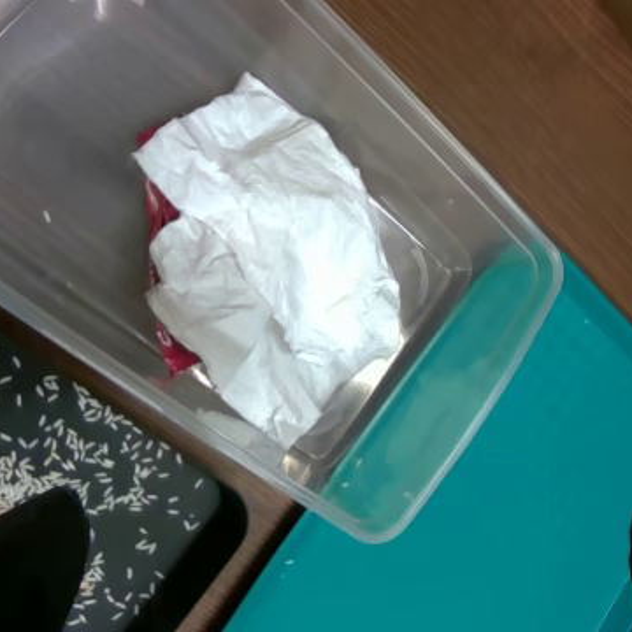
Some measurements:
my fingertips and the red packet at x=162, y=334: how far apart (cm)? 22.6 centimetres
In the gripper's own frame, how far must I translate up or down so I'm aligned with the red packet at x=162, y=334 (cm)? Down: 6.5 centimetres
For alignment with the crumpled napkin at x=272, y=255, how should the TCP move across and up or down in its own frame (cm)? Left: 4.7 centimetres; down: 3.1 centimetres
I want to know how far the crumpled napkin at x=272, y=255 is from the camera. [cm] 30.1 centimetres
